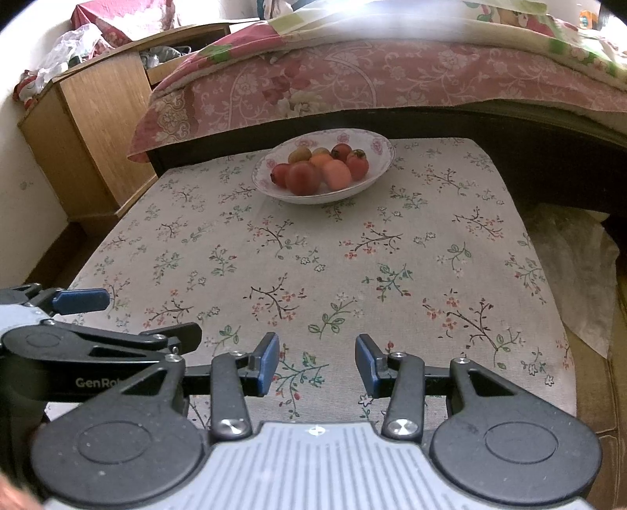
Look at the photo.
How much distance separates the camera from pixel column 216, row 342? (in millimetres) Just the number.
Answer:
235
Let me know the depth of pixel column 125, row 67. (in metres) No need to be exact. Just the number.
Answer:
0.64
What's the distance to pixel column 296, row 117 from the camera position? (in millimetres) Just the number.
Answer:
413
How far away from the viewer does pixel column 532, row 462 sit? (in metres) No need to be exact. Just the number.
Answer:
0.03
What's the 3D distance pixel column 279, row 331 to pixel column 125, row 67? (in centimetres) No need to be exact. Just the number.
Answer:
104
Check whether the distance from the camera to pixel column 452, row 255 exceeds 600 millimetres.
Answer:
No.
